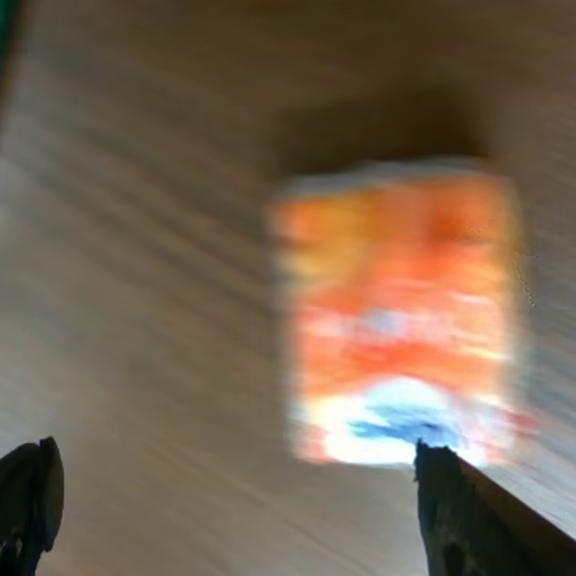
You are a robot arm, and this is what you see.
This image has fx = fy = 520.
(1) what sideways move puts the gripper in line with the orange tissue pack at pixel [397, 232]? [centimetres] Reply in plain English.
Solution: In the left-right direction, the orange tissue pack at pixel [397, 232] is displaced from the claw by 3.9 cm right.
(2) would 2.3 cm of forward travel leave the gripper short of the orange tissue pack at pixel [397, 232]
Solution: yes
